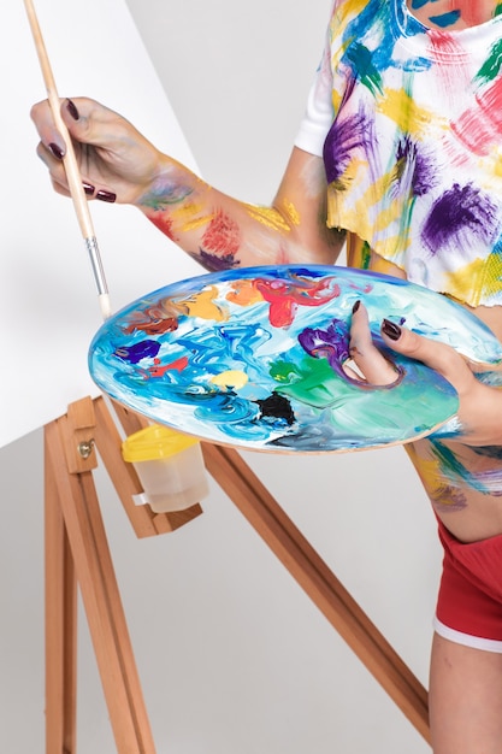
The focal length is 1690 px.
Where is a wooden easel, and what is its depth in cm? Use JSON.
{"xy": [102, 589], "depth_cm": 183.7}
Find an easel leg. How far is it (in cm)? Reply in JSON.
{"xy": [318, 583], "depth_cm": 203.3}
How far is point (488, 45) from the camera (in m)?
1.657
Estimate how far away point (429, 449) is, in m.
1.754
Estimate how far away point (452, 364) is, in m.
1.431
